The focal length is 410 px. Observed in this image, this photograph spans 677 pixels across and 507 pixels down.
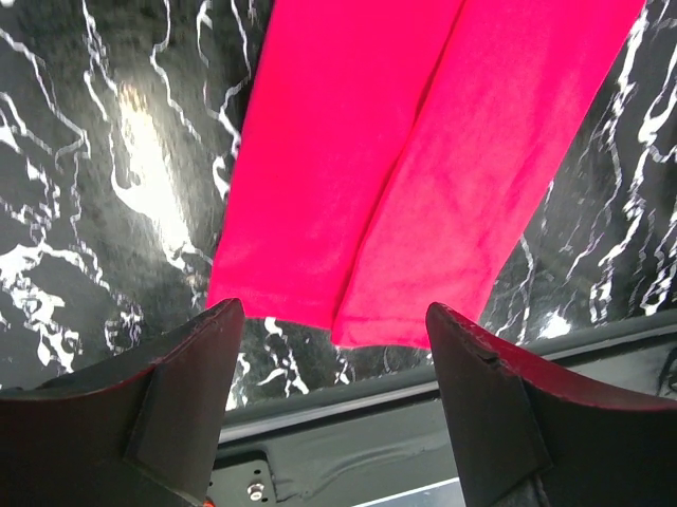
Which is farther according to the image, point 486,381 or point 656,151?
point 656,151

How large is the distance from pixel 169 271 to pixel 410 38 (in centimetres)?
19.7

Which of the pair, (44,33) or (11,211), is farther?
(11,211)

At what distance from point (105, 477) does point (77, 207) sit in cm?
20.6

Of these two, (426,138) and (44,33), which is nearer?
(44,33)

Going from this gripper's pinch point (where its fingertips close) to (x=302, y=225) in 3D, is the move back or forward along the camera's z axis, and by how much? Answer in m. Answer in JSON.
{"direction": "forward", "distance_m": 0.111}

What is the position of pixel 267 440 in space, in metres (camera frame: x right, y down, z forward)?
(-0.062, 0.155, 0.346)

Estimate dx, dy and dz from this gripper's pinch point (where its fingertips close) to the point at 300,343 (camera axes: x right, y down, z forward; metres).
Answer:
(-0.027, 0.045, 0.159)

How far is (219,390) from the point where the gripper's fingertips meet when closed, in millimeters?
48

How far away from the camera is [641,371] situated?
0.422 metres

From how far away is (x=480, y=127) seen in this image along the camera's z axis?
0.845 feet

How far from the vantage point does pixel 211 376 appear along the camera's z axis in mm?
112

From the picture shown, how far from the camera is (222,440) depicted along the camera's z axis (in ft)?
1.112

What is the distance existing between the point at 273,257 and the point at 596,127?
237 mm

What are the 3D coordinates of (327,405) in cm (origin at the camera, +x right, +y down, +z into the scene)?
(-1.1, 12.4, 34.5)

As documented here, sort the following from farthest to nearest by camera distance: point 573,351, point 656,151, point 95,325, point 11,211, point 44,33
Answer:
1. point 573,351
2. point 656,151
3. point 95,325
4. point 11,211
5. point 44,33

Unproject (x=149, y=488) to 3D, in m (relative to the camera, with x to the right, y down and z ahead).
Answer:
(-0.037, 0.045, 0.079)

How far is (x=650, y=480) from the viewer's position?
1.94 inches

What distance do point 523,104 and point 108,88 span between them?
238 millimetres

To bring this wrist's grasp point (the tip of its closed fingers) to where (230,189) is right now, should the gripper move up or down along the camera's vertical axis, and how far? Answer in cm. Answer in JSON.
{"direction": "up", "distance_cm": 5.9}

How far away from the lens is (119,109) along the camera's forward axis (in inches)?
8.34

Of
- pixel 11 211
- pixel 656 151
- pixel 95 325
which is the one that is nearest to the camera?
pixel 11 211

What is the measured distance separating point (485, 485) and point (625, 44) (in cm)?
29.1

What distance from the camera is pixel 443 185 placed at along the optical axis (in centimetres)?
26.6

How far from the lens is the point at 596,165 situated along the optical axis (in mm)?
296

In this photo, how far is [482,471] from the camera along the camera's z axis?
0.311ft

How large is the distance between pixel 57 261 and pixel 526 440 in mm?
262
